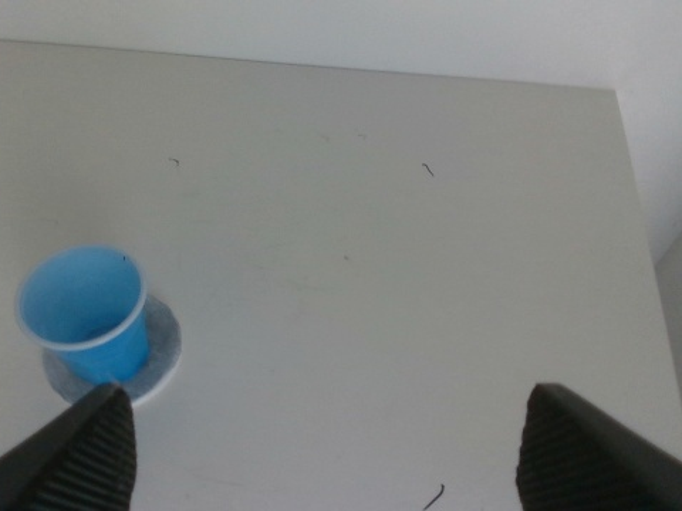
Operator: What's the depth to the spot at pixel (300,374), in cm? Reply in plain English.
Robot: Estimated at 43.1cm.
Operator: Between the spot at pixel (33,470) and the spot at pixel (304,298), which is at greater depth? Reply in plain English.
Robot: The spot at pixel (304,298) is the farther one.
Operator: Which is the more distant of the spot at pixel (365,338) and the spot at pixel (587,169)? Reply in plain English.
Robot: The spot at pixel (587,169) sits farther back.
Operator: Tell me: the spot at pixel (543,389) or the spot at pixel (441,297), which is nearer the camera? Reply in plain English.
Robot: That's the spot at pixel (543,389).
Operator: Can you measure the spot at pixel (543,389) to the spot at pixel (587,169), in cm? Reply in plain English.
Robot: About 49.2cm.
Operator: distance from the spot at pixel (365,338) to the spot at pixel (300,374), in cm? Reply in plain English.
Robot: My estimate is 5.3cm.
